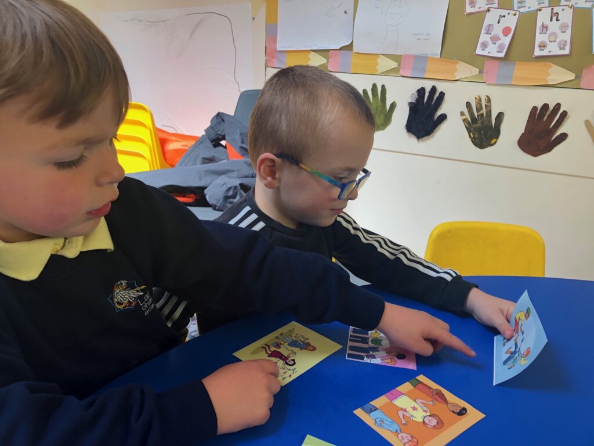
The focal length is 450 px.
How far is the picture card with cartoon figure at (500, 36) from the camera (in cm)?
183.3
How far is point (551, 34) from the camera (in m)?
1.751
